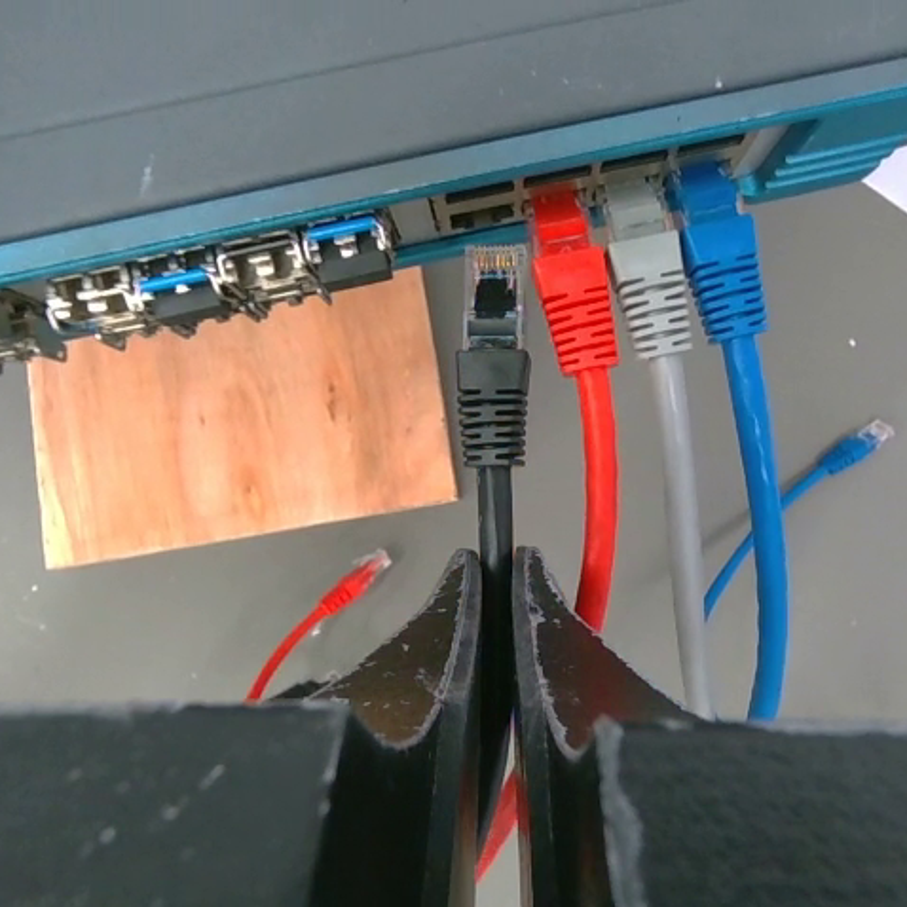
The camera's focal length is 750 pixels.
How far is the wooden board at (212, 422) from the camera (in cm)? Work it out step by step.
Physical span ~ 22.2 cm
Edges: (37, 453), (439, 384)
Span in pixels = sqrt((439 - 37)**2 + (453 - 384)**2) = 408 px
Depth = focal length * physical span / span in pixels = 750 * 22.2 / 408 = 40.8 cm
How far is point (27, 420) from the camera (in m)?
0.410
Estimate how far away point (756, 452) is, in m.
0.142
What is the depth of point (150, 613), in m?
0.401
